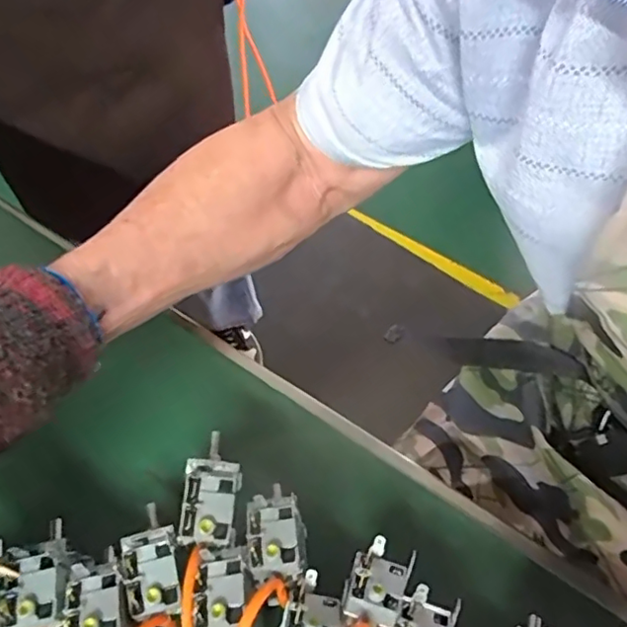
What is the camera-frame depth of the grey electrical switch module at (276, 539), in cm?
27.1
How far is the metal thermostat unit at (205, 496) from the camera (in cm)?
27.4
